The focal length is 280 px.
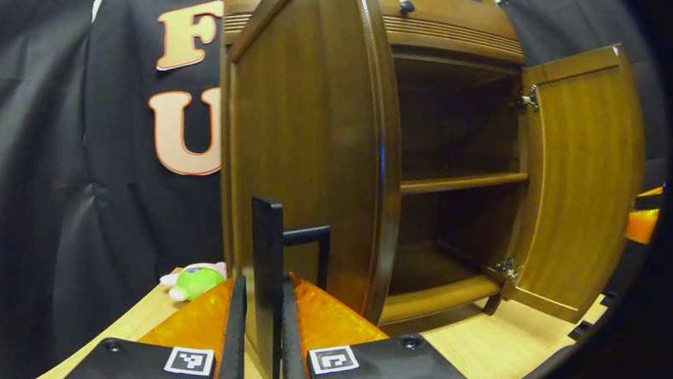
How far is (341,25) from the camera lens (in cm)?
12.8

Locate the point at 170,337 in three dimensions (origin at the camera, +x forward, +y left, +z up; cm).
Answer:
(7.1, 5.2, -6.4)

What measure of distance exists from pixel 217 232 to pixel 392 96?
853 millimetres

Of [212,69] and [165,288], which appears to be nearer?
[165,288]

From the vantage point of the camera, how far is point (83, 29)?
1.626ft

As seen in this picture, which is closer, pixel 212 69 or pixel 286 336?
pixel 286 336

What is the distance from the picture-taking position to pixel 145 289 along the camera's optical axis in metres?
0.81

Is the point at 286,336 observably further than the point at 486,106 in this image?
No

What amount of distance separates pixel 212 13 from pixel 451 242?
1.14 m

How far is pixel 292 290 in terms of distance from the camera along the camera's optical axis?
0.12 metres

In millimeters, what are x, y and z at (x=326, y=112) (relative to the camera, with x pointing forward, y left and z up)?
(155, 4, 52)

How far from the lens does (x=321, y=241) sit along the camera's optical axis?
0.521 feet

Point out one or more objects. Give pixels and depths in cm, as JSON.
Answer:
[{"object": "green plush toy", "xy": [195, 281], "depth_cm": 53.6}]

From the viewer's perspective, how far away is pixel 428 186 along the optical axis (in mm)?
382

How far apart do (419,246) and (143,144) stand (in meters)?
1.00

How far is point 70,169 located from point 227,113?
71.6 cm

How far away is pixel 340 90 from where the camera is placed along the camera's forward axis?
0.14 m

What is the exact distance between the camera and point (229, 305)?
102 millimetres
